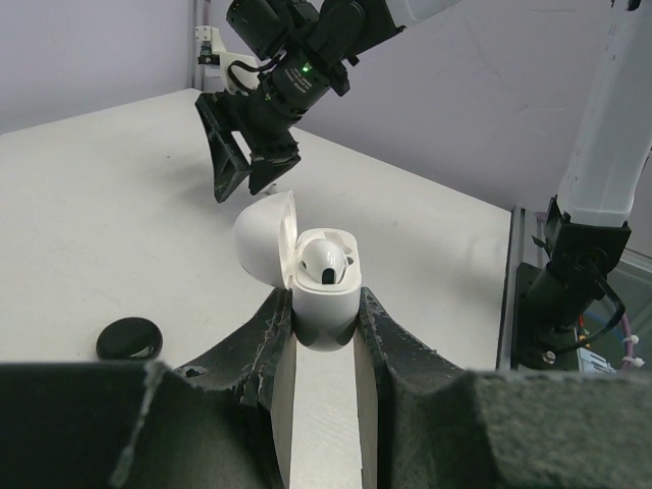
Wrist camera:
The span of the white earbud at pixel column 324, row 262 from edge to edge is 1.4 centimeters.
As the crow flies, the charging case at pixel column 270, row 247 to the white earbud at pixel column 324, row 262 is 1.7 centimeters.
